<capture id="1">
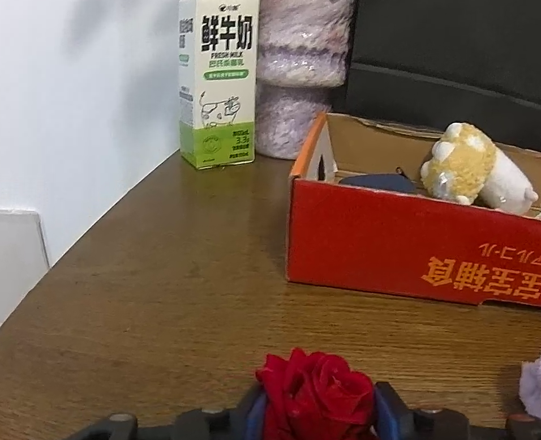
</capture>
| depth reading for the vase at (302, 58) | 17.9 in |
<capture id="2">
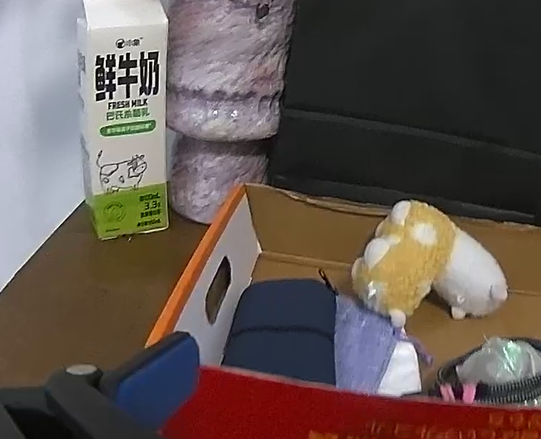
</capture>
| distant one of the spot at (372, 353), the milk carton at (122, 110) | The milk carton at (122, 110) |
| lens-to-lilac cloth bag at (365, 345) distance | 14.6 in |
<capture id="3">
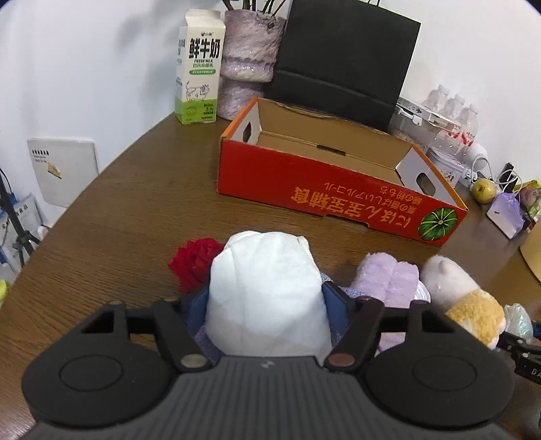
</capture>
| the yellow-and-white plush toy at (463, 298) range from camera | 6.5 in |
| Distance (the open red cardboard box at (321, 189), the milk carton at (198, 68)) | 12.8 in |
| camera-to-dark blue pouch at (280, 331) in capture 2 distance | 13.8 in |
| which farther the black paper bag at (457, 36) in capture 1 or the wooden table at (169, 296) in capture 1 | The black paper bag |
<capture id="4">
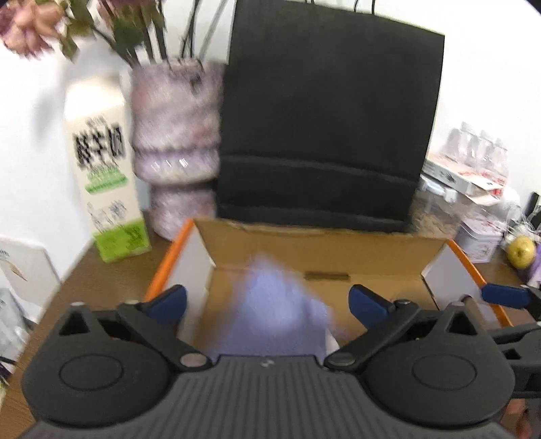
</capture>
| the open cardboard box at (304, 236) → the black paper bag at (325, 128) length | 4.9 in |
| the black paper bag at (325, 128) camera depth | 10.5 in |
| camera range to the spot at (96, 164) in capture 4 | 9.0 in |
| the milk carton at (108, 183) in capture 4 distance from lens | 9.7 in |
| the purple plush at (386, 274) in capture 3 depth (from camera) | 7.4 in |
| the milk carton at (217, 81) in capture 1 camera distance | 17.4 in |
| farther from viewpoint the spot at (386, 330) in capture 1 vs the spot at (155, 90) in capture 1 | The spot at (155, 90) in capture 1 |
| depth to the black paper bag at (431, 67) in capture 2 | 17.8 in |
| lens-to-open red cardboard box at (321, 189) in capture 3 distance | 10.7 in |
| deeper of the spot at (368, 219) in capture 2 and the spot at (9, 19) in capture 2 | The spot at (9, 19) in capture 2 |
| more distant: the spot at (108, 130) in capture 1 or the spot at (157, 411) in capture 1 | The spot at (108, 130) in capture 1 |
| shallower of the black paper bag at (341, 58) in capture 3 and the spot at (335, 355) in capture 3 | The spot at (335, 355) in capture 3 |
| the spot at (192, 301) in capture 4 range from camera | 9.1 in |
